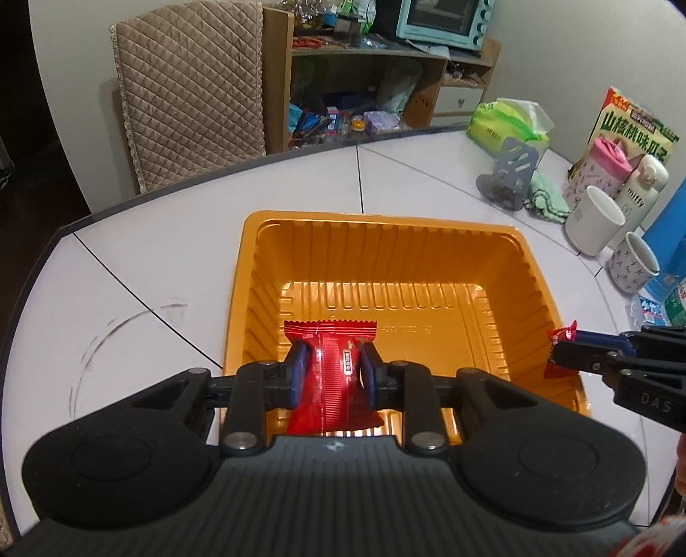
How far apart, point to point, are the spot at pixel 263,319 and the spot at pixel 149,342 in cm? Round it. Reply in plain English. Straight line: 12 cm.
does the camera sit more than 89 cm from the pink-lidded bottle No.
Find a quilted chair. Give the pixel, then the depth in cm. 189,86, 74 cm
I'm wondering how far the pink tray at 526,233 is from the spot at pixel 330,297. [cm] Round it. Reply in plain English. The camera can't see the pink tray from here.
Give the pixel coordinates of the empty orange plastic tray. 253,274
Is a candy visible? Yes.
Are the camera and the spot at pixel 467,213 more than 60 cm apart? No.
